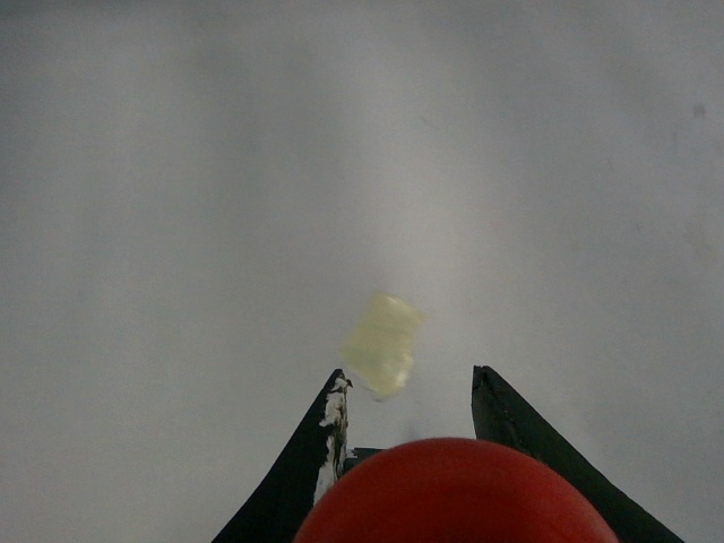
Tell me which of pixel 407,370 and the round red-capped button near 455,492 sits nearer to the lens.
Looking at pixel 407,370 and the round red-capped button near 455,492, the camera sits closer to the round red-capped button near 455,492.
Who's farther from the camera here, pixel 569,437 or pixel 615,235?
Given pixel 569,437 and pixel 615,235, the farther one from the lens is pixel 615,235.
From where this photo was taken, how far away is pixel 694,106?
The distance between the lens and pixel 694,106 is 7.5 inches.
